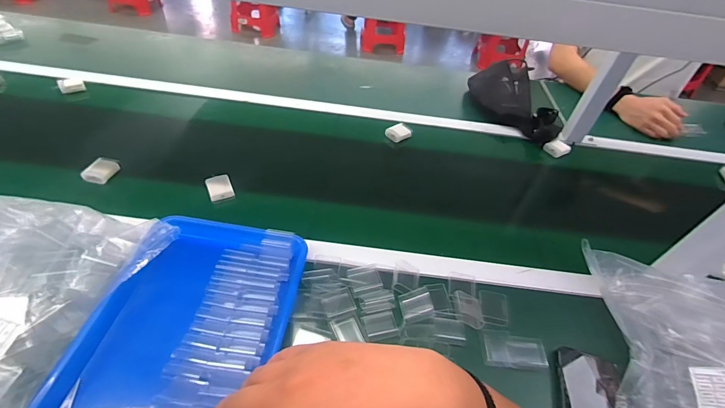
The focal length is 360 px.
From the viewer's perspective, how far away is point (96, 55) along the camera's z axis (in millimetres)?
1042

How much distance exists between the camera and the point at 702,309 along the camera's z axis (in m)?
0.46

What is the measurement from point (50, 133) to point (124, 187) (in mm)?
268

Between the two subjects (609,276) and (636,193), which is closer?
(609,276)

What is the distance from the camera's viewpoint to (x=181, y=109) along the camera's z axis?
2.703 ft

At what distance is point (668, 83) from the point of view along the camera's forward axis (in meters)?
1.24

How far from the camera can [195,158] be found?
733 mm

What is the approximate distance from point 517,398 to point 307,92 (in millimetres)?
1026

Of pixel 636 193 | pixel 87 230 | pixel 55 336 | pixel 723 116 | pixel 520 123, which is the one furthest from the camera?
pixel 636 193

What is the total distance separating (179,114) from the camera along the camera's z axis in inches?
31.96

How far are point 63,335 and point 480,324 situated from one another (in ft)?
1.78

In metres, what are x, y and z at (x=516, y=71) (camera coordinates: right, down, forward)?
(0.430, -0.369, 1.001)

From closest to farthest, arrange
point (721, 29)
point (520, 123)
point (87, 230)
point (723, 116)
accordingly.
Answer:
point (721, 29), point (87, 230), point (520, 123), point (723, 116)

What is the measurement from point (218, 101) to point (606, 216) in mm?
1673

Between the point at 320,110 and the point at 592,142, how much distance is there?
69.6cm

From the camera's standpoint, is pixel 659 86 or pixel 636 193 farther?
pixel 636 193

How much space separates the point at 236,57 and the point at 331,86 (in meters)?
0.31

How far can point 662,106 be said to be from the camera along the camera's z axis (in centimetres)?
95.1

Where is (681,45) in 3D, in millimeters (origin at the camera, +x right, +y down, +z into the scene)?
(335, -167, 377)

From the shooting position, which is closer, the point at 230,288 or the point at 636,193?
the point at 230,288

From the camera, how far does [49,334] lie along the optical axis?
0.43m

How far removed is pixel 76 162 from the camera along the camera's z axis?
26.92 inches

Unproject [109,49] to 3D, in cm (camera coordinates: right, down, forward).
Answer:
(-74.6, -45.5, 106.0)
